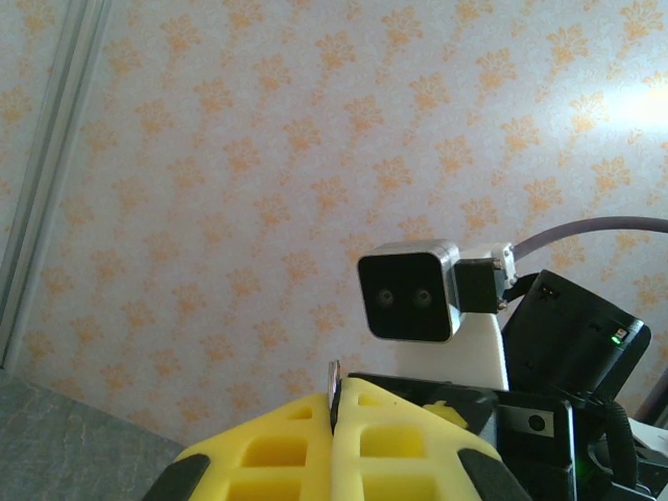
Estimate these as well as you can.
Operator: How far into the scene is the point at [595, 211], counting from the camera in millimeters?
Robot: About 595 mm
Operator: How far into the scene is the point at [542, 105], counting from the camera in millimeters?
Robot: About 569 mm
Operator: How far into the scene is the point at [383, 456], counting from the camera in millimeters?
Robot: About 72 mm
Operator: How far into the scene is the point at [516, 461], counting from the camera in millimeters?
Robot: About 160 mm
